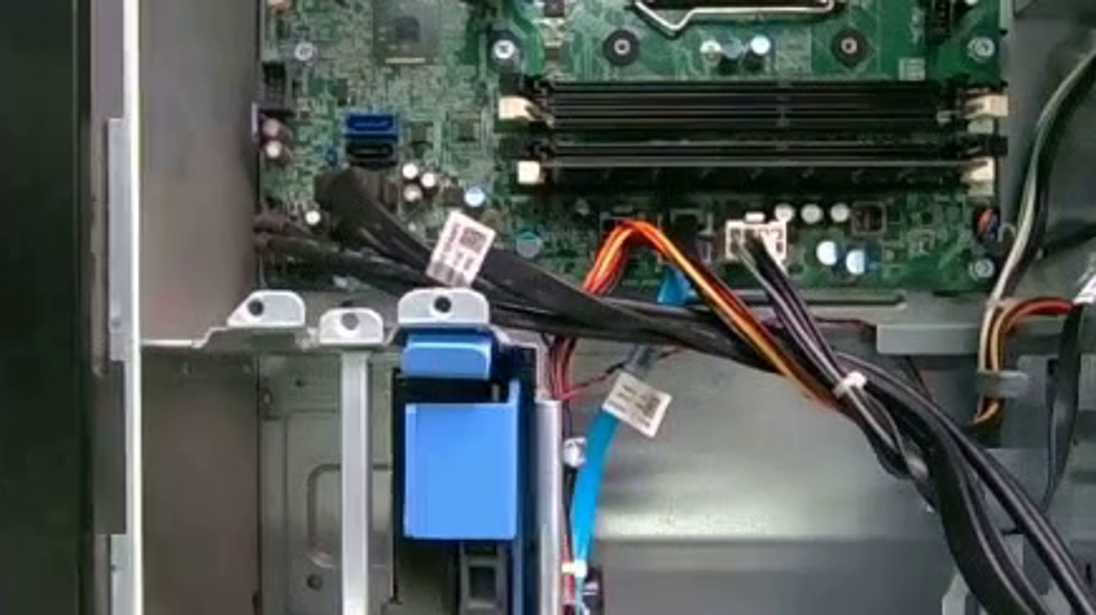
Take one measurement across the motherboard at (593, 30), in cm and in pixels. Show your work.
Physical size ≈ 24.3 cm
Endpoints: (263, 30), (998, 30)
Size in the image = 998 - 263 = 735 px
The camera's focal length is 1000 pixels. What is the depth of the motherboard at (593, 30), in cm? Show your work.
Depth = focal length * physical size / size in the image = 1000 * 24.3 / 735 = 33.1 cm
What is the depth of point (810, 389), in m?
0.278
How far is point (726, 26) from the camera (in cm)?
32.7
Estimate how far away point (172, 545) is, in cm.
26.0
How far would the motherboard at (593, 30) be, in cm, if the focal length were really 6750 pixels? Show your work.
Depth = focal length * physical size / size in the image = 6750 * 24.3 / 735 = 223.2 cm
